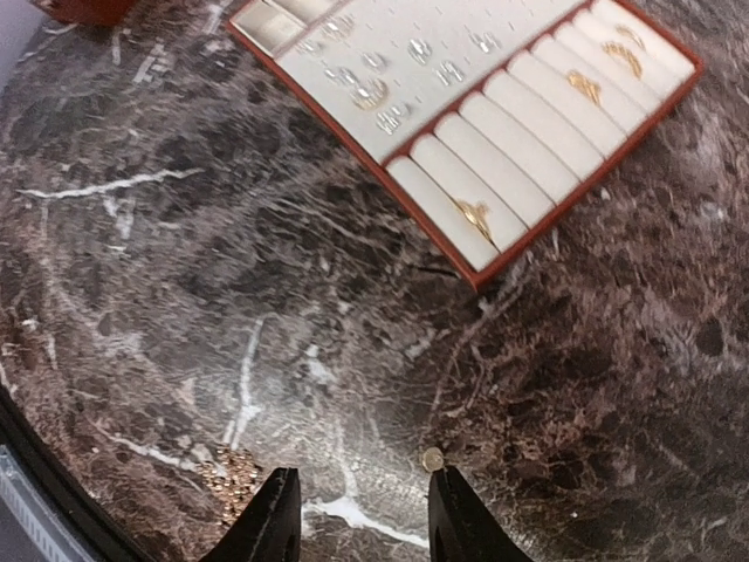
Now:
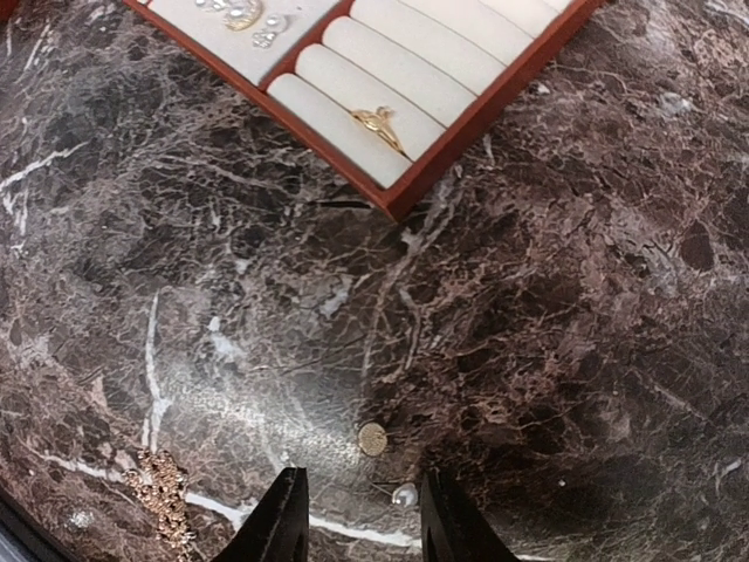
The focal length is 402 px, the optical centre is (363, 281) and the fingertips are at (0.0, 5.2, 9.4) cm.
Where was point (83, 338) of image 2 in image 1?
[180, 343]
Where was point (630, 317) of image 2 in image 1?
[646, 389]
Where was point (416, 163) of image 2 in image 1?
[502, 254]
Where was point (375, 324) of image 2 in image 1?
[448, 370]
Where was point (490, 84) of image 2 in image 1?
[567, 196]
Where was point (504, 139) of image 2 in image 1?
[569, 235]
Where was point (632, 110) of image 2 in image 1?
[674, 218]
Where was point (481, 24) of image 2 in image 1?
[565, 139]
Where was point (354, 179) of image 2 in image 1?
[451, 257]
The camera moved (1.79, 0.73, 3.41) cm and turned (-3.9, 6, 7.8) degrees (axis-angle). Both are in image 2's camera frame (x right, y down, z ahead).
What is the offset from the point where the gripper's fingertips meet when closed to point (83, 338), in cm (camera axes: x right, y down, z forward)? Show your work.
Match in image 1: (180, 343)
Lens distortion: too large to triangulate
Depth ≈ 15.9 cm
Right of the camera ≈ -13.4 cm
Down from the camera ≈ 2.7 cm
From the fingertips = (right, down, depth) - fingertips = (-13.4, 2.7, 15.9) - (0.0, 5.2, 9.4) = (-13.4, -2.5, 6.5) cm
Between the fingers? no
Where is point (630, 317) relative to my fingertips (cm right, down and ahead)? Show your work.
Match in image 1: (646, 389)
Lens distortion: too large to triangulate
Depth ≈ 11.2 cm
Right of the camera ≈ 8.8 cm
Down from the camera ≈ 1.2 cm
From the fingertips = (right, down, depth) - fingertips = (8.8, 1.2, 11.2) - (0.0, 5.2, 9.4) = (8.8, -4.0, 1.8) cm
Between the fingers? no
